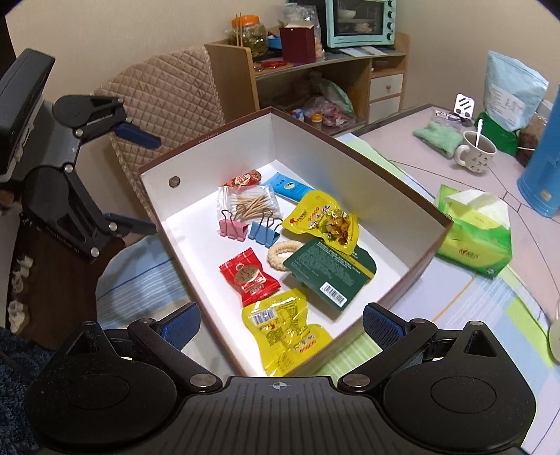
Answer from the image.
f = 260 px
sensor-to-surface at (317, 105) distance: 42 inches.
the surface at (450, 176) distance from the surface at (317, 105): 32 inches.
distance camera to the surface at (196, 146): 15 inches.
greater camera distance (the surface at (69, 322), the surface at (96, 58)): The surface at (69, 322).
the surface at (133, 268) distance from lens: 15 inches.
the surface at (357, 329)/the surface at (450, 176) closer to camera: The surface at (357, 329).
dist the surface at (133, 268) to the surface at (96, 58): 37 inches.
